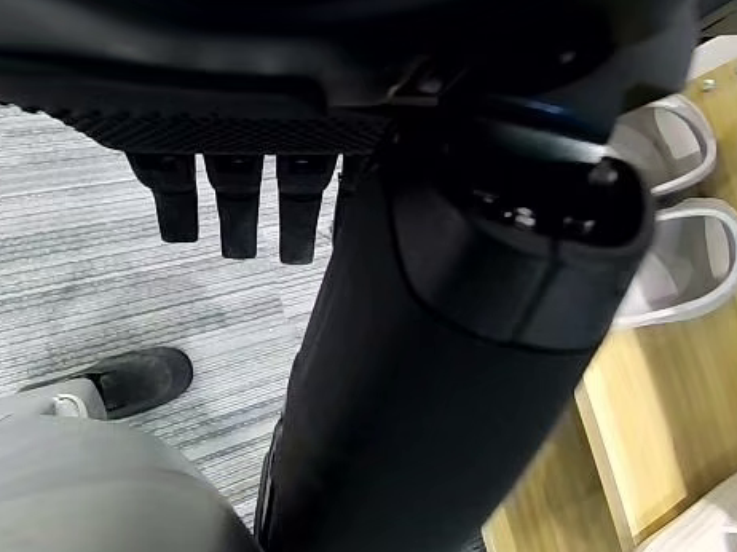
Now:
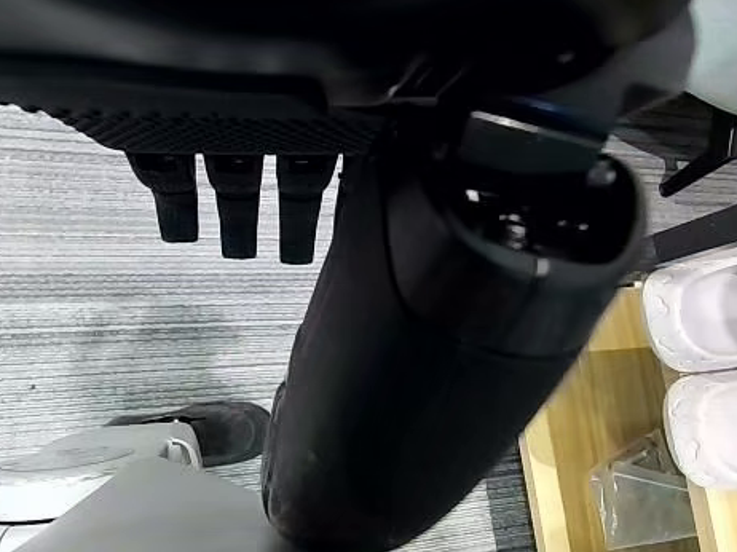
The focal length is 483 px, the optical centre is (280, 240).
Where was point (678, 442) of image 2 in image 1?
hidden
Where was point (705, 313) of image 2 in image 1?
hidden
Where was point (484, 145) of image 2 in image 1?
on the gripper
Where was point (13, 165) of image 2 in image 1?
out of view
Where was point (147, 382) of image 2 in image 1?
[49, 345]
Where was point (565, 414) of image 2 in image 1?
hidden
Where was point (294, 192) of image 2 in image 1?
on the gripper
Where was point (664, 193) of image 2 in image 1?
hidden
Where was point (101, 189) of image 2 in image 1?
out of view
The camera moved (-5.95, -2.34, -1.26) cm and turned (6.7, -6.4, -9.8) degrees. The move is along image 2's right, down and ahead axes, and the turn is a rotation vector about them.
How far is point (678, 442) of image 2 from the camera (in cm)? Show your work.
Same point in image 1: hidden, so can't triangulate
Depth ≈ 35.2 cm
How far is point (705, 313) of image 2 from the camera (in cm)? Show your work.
Same point in image 1: hidden, so can't triangulate
Depth ≈ 34.6 cm
